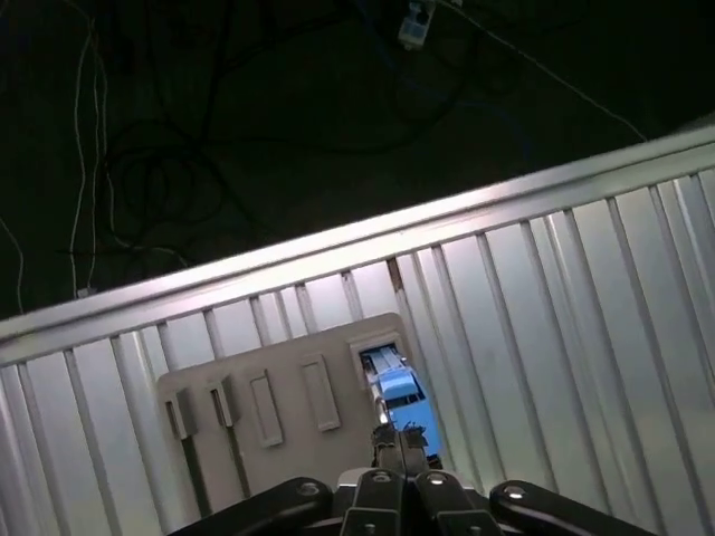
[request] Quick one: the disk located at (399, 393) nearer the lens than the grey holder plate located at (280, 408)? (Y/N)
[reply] Y.
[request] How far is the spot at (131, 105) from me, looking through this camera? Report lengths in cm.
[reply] 120.1 cm, roughly.
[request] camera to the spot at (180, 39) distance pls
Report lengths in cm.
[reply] It's 119.6 cm away.
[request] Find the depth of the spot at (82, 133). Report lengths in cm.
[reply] Estimated at 120.7 cm.
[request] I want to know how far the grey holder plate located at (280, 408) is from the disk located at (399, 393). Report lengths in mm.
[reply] Around 176 mm.
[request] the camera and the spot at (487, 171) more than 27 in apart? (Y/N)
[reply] Y.
